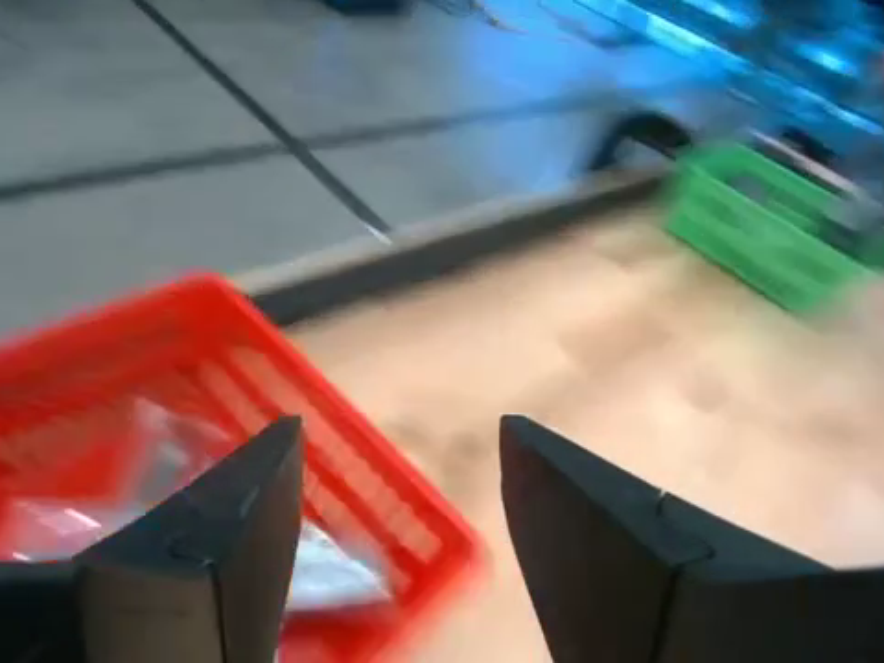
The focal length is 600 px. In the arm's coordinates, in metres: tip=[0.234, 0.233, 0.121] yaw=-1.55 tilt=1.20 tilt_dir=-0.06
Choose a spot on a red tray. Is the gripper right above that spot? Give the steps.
Red tray: pixel (39, 378)
Spot straight below the gripper: below the picture
Error right in the picture ≈ -0.104 m
Error up in the picture ≈ 0.075 m
Picture right, in the arm's axes = (cos(yaw), sin(yaw)) = (cos(-1.55), sin(-1.55)) = (0.021, -1.000)
Picture up, in the arm's axes = (-sin(yaw), cos(yaw)) = (1.000, 0.021)
Move = error right · picture right + error up · picture up = -0.104 · (0.021, -1.000) + 0.075 · (1.000, 0.021) = (0.073, 0.106) m
Target = tip + move = (0.234, 0.233) + (0.073, 0.106) = (0.307, 0.339) m
Length of the move = √(0.073² + 0.106²) = 0.129 m
Lined up (within 0.02 m)? 0.129 ≥ 0.02, so no
